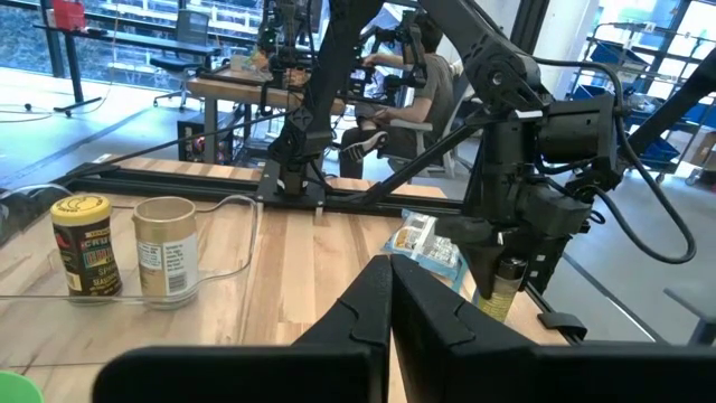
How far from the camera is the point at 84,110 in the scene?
3.750 m

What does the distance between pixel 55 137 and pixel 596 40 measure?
510.9 centimetres

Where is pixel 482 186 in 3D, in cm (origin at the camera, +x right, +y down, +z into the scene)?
(14.5, -2.2, 42.8)

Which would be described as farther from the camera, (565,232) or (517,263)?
(517,263)

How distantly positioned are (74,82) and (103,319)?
14.652 feet

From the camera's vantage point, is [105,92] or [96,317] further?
[105,92]

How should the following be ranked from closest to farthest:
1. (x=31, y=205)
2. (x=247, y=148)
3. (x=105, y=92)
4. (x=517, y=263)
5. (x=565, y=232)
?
(x=565, y=232)
(x=517, y=263)
(x=31, y=205)
(x=247, y=148)
(x=105, y=92)

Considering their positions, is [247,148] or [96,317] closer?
[96,317]

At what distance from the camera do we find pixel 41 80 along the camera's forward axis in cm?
385.1

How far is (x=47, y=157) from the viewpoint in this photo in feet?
8.678

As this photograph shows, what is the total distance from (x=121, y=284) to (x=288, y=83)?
5.313 feet

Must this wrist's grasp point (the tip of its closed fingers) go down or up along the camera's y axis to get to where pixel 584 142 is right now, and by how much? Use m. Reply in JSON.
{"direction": "up", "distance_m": 0.081}

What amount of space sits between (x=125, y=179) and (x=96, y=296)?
1.094 feet

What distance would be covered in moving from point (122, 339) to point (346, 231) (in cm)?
36.1

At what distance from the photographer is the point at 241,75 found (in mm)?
2051

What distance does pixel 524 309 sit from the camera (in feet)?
1.662

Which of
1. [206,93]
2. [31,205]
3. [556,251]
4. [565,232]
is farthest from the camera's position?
[206,93]

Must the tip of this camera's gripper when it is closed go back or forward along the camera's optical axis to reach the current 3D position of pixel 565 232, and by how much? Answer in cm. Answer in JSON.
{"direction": "forward", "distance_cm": 26.7}

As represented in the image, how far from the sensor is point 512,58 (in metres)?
0.381

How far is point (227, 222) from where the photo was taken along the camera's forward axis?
59.8 centimetres

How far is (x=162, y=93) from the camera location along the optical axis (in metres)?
3.997

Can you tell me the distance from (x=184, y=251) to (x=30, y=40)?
4.940 meters

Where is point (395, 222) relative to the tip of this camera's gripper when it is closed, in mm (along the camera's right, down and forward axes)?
(57, 14, 583)

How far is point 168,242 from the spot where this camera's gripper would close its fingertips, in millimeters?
328

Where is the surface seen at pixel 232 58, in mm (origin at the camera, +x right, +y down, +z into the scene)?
(-808, -922, 2271)

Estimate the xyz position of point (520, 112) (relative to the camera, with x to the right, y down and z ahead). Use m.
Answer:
(0.175, -0.101, 0.393)

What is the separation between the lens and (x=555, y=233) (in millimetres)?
374
